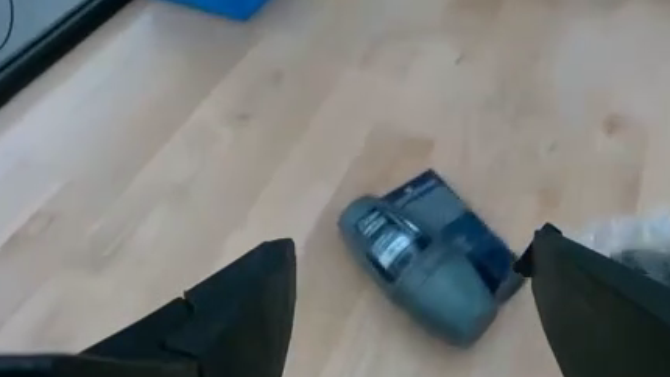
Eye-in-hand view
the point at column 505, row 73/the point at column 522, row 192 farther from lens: The point at column 505, row 73
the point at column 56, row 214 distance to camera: 14 in
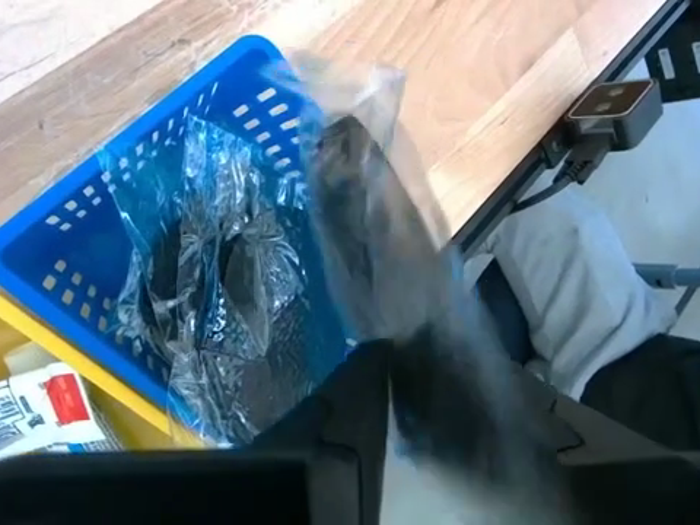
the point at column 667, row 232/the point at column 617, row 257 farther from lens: The point at column 667, row 232
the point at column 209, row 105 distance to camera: 7 in
